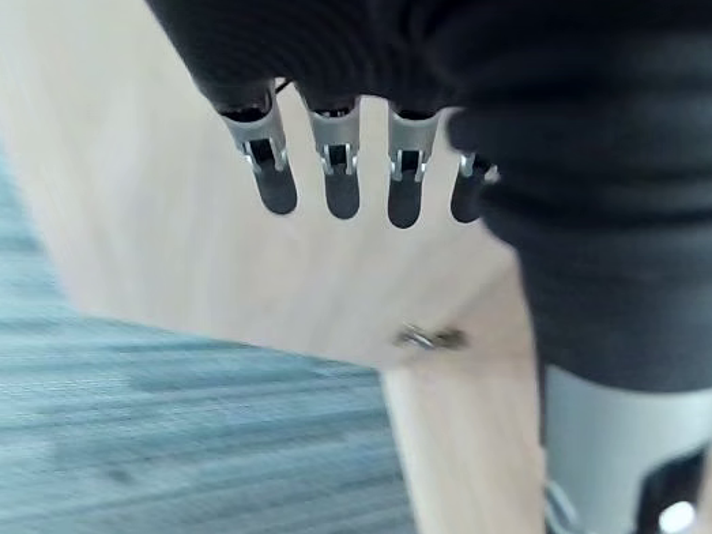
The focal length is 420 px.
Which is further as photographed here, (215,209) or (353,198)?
(215,209)

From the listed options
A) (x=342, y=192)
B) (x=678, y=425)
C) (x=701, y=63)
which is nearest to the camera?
(x=701, y=63)

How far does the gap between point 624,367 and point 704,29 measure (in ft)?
0.143

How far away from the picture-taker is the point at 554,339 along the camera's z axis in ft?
0.231

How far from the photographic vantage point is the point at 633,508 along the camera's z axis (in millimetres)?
74

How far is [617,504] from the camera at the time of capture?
0.248 feet

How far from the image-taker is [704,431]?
6.4 centimetres

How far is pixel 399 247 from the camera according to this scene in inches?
15.65

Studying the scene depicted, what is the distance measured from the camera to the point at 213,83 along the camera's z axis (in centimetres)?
8.9

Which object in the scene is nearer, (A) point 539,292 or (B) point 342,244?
(A) point 539,292

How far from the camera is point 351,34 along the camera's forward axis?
0.070 meters

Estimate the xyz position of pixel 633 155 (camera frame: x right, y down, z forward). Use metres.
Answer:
(0.031, -0.012, 0.050)

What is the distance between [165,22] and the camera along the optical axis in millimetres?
77

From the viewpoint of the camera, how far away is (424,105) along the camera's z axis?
8.5cm

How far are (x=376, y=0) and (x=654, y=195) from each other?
0.043m

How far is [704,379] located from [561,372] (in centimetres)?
1.9

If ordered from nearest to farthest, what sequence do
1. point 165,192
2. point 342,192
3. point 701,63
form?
point 701,63 < point 342,192 < point 165,192

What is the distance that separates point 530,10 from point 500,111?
1.2 centimetres

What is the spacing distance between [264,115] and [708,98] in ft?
0.338

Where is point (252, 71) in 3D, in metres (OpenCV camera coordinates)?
(-0.019, -0.036, 0.083)

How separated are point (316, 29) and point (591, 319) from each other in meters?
0.061

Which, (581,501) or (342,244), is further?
(342,244)

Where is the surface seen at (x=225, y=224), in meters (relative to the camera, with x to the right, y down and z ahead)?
(-0.111, -0.036, 0.368)
